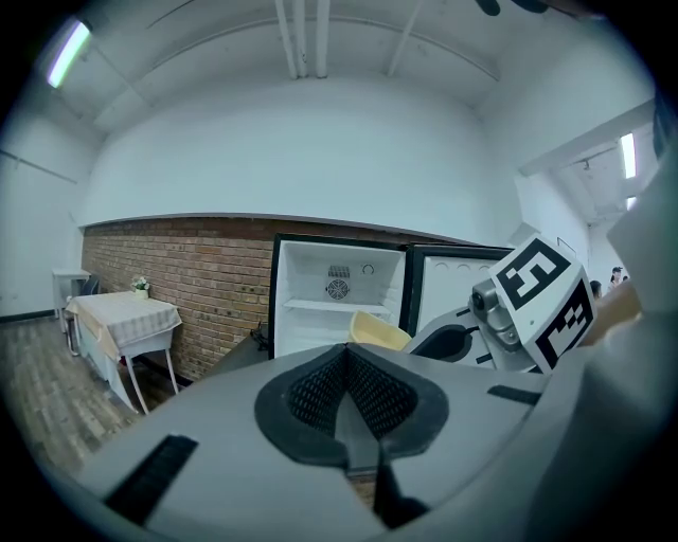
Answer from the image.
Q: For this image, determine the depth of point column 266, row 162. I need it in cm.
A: 84.4 cm.
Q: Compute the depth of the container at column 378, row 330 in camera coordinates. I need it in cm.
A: 30.8 cm.
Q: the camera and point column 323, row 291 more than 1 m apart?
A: No.
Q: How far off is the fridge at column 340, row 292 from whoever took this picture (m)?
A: 0.667 m.
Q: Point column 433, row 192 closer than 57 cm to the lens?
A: No.
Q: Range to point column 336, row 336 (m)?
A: 0.670 m.
